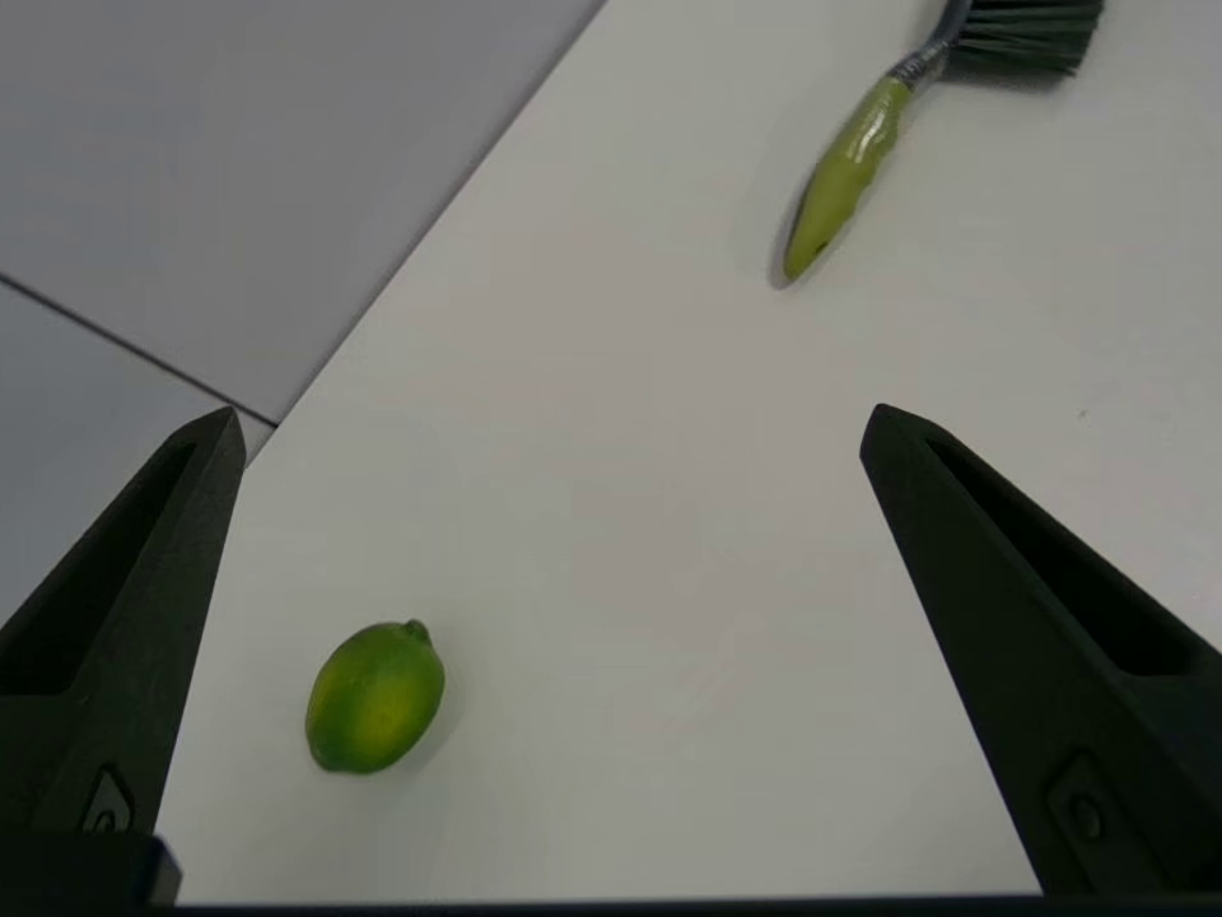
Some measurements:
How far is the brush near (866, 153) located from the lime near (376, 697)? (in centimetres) About 38 cm.
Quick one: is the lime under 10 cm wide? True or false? True.
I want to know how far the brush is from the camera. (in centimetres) About 43 cm.
